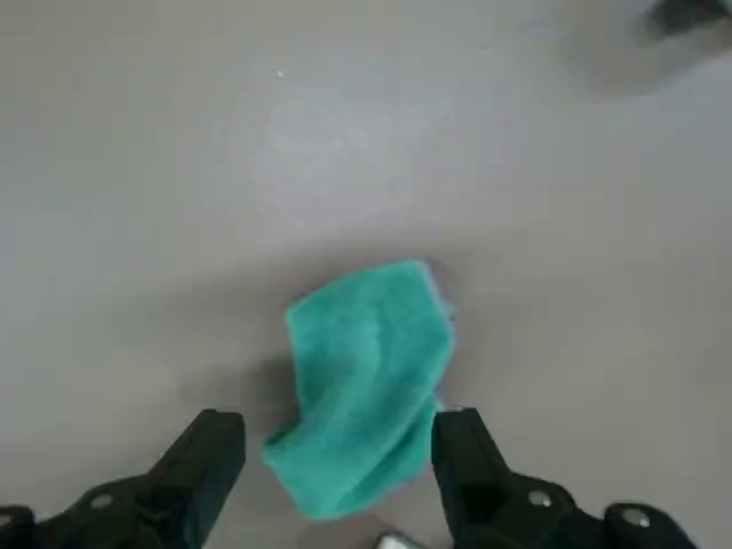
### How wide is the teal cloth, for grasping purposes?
0.08 metres

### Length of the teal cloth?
0.15 metres

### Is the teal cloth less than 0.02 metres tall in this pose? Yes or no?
no

